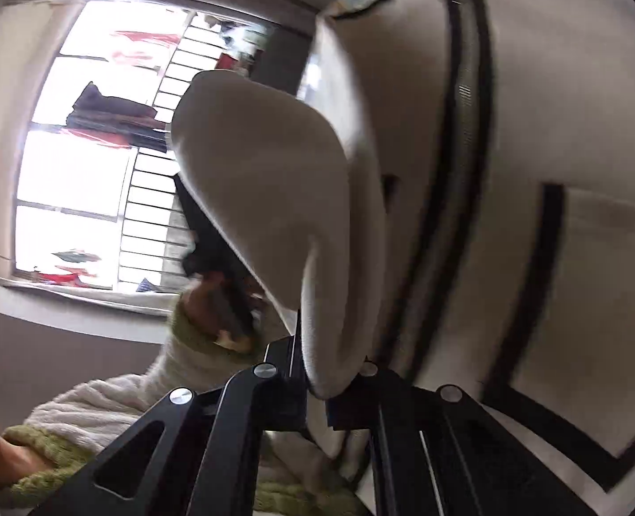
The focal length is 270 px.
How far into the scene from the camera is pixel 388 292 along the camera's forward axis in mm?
167

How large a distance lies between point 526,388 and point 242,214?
0.441 ft

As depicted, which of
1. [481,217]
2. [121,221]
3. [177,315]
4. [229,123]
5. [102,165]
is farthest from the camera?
[121,221]

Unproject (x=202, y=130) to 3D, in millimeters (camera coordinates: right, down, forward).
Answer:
(-37, -41, 75)

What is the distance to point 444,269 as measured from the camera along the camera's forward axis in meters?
0.132

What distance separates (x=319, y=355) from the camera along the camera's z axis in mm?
78

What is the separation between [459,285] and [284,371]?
0.095m

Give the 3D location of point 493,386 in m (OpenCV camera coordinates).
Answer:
(0.082, 0.060, 0.097)

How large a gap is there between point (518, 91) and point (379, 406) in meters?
0.146

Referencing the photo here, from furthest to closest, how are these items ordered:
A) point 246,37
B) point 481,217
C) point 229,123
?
point 246,37 → point 481,217 → point 229,123

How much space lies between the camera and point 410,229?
0.509 feet

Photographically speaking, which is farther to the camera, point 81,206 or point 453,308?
point 81,206

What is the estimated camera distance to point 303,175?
8.3cm

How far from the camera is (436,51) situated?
0.433ft

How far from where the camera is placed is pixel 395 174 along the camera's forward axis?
0.168 meters

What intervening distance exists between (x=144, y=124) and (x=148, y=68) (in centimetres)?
62.7

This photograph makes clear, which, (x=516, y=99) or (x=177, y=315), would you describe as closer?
(x=516, y=99)

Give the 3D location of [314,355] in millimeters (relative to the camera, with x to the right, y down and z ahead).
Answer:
(-1, 29, 78)

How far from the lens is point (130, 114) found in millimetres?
1668

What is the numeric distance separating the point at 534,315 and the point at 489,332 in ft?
0.080

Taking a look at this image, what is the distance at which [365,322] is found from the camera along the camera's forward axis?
8.6 centimetres

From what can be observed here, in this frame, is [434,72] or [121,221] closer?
[434,72]

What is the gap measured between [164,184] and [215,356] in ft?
8.076
